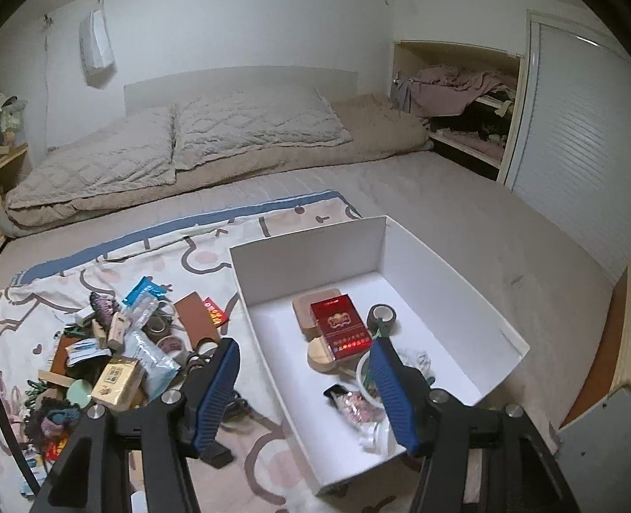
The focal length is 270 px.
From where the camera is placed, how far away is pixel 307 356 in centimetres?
34.5

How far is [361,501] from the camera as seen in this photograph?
0.187 metres

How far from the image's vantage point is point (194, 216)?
24.89 inches

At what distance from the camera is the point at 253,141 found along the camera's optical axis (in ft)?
2.880

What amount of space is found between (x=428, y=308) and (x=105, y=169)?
0.983 meters

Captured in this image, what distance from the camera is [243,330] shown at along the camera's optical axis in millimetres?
376

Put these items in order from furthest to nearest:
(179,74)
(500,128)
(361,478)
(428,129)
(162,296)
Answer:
(428,129) > (500,128) > (179,74) > (162,296) > (361,478)

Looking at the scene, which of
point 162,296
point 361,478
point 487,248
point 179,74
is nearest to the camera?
point 361,478

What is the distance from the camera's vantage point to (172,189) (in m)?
0.768

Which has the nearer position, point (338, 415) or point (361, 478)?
point (361, 478)

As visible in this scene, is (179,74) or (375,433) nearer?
(375,433)

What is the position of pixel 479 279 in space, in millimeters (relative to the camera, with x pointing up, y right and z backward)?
(-43, 348, -498)

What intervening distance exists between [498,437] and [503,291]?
1.748 feet

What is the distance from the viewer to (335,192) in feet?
2.511

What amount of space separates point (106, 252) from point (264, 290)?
39.7 centimetres

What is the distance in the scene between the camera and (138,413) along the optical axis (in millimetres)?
59

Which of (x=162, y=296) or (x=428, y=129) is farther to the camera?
(x=428, y=129)

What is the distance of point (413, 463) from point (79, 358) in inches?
16.72

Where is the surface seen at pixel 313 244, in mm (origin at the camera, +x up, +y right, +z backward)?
(18, -3, -404)

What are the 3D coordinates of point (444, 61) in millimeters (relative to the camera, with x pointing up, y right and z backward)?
(1134, 756, -1132)

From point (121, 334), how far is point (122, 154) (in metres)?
0.722

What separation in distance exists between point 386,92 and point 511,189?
90.2cm

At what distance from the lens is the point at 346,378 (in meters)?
0.316
